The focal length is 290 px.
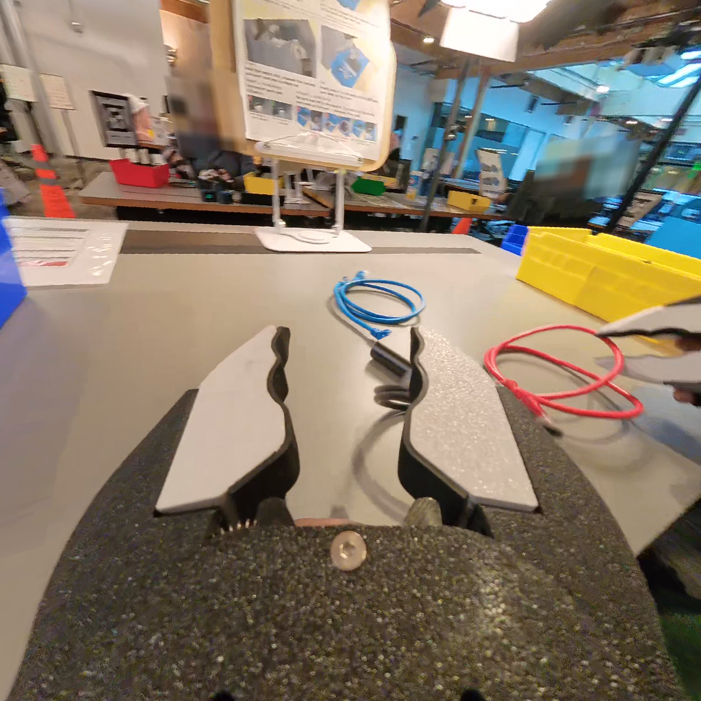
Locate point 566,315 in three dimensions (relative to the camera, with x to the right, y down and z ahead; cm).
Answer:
(37.1, -6.1, 50.6)

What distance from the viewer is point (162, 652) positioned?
1.55 inches

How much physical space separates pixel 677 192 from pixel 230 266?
699.8cm

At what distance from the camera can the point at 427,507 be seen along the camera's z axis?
5.9 cm

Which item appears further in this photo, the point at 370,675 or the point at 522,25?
the point at 522,25

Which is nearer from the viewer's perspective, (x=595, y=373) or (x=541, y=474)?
(x=541, y=474)

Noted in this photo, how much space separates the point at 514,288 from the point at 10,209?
4881mm

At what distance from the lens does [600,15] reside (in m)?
4.683

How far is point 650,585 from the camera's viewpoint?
0.272 meters

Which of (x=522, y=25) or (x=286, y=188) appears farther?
(x=286, y=188)

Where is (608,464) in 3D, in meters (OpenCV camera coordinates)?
(0.213, 0.094, 0.243)

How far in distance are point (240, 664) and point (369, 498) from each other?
163 millimetres

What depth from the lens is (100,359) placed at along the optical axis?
257mm

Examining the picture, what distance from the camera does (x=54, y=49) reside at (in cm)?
474.0

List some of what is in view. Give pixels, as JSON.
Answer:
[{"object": "blue cord", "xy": [379, 303]}]

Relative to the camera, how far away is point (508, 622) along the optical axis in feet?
0.138

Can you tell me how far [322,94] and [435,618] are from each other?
74.2 centimetres

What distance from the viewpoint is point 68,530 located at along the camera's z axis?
6.00 inches
